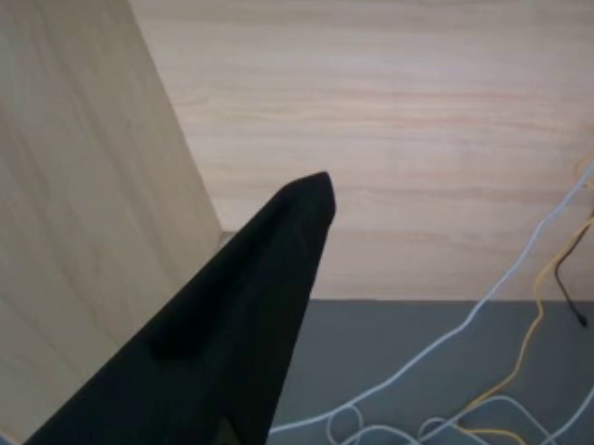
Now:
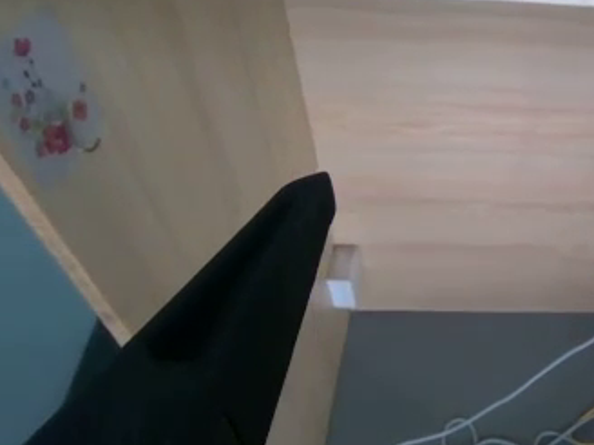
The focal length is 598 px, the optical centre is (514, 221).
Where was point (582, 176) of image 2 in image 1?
[455, 162]
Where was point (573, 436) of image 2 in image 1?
[459, 423]
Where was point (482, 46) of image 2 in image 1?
[327, 30]
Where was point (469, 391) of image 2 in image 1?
[360, 376]
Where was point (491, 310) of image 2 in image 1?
[393, 297]
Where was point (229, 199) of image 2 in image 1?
[32, 174]
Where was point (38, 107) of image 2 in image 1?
out of view
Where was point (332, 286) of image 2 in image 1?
hidden
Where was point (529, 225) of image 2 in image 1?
[413, 211]
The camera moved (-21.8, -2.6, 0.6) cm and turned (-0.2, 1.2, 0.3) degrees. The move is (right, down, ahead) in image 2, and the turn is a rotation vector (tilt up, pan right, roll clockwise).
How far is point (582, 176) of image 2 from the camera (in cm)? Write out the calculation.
Match in image 1: (455, 162)
Lens distortion: small
Corrected for the turn = (455, 162) rotated by (0.2, -1.2, -0.3) degrees = (442, 160)
Parallax in x = 442 - 582 = -140 px
Pixels from centre = 442 - 514 = -72 px
Depth = (focal length · move right - pixels from centre · move ahead) / parallax = (598 · (-21.8) - (-72) · 0.6) / (-140) = (-13036.4 - (-43.2)) / (-140) = -12993.2 / (-140) = 92.8 cm
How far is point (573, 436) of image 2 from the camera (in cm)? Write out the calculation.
Match in image 1: (459, 423)
Lens distortion: small
Corrected for the turn = (459, 423) rotated by (0.2, -1.2, -0.3) degrees = (447, 421)
Parallax in x = 447 - 573 = -126 px
Pixels from centre = 447 - 514 = -67 px
Depth = (focal length · move right - pixels from centre · move ahead) / parallax = (598 · (-21.8) - (-67) · 0.6) / (-126) = (-13036.4 - (-40.2)) / (-126) = -12996.2 / (-126) = 103.1 cm
